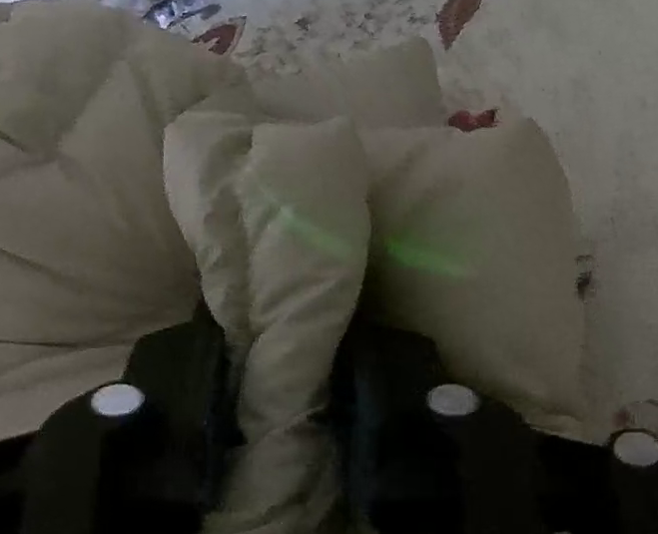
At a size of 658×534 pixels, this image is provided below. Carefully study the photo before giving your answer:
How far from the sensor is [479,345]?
10.5 cm

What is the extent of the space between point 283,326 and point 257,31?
0.17 metres

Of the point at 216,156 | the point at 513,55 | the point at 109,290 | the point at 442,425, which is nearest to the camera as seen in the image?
the point at 442,425

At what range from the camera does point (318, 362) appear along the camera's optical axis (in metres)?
0.10

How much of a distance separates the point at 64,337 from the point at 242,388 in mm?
58

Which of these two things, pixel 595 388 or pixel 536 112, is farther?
pixel 536 112

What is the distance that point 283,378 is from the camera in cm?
9.5

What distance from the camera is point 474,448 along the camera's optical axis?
0.08 m

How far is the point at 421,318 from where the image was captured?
107 mm

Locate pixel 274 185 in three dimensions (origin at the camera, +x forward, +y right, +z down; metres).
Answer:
(0.097, -0.009, -0.013)

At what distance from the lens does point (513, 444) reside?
0.08 meters

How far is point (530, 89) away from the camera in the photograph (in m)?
0.15

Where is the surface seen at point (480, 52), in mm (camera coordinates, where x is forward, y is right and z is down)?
(169, 46, -61)

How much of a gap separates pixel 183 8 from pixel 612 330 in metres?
0.23

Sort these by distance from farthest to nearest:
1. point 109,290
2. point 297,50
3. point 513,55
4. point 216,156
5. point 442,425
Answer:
point 297,50
point 513,55
point 109,290
point 216,156
point 442,425

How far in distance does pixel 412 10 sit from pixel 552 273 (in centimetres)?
12.2

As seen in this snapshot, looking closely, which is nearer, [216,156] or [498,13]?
[216,156]

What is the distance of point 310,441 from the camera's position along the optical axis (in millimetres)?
94

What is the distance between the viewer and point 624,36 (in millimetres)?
145

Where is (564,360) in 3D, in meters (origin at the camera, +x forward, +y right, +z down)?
(0.107, 0.043, 0.019)

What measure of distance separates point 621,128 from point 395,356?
3.41 inches

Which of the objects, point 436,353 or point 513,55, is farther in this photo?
point 513,55

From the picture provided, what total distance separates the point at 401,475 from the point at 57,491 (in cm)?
4.4
